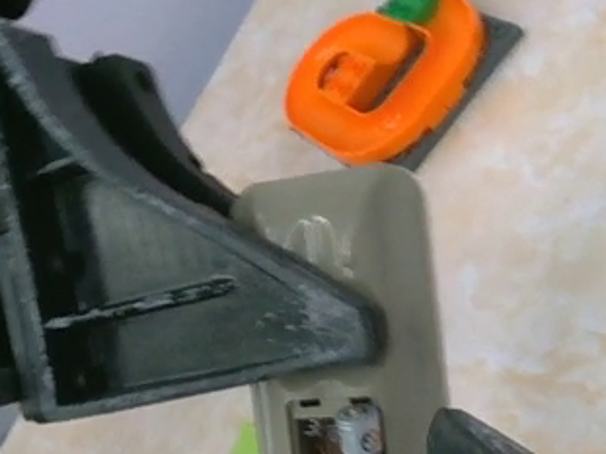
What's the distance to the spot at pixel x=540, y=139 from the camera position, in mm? 496 millimetres
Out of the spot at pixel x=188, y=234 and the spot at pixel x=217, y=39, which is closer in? the spot at pixel x=188, y=234
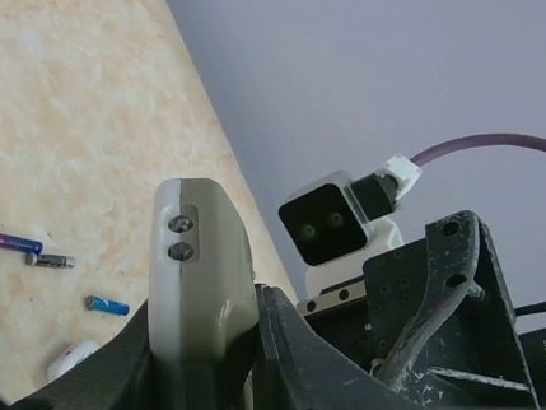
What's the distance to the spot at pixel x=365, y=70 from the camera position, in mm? 747 millimetres
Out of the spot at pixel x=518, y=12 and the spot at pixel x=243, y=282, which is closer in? the spot at pixel x=243, y=282
